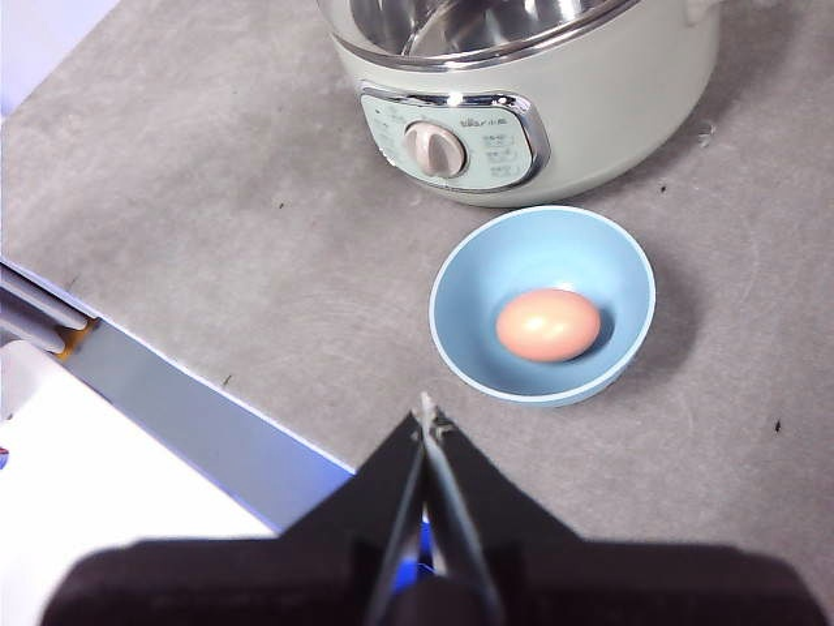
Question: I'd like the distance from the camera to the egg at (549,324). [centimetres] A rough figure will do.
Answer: About 33cm.

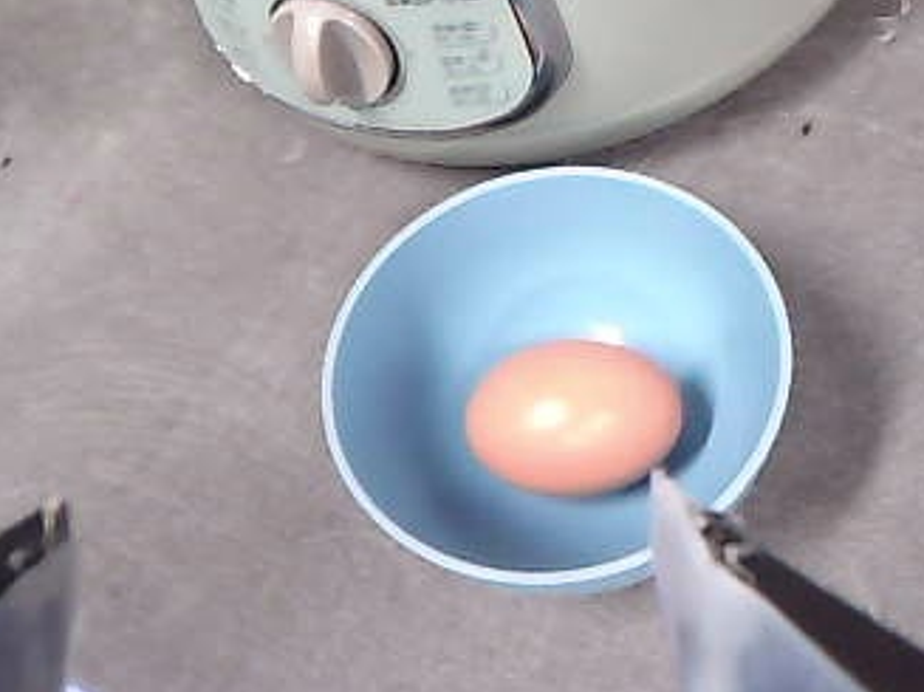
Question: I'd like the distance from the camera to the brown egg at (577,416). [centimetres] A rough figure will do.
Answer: About 33cm.

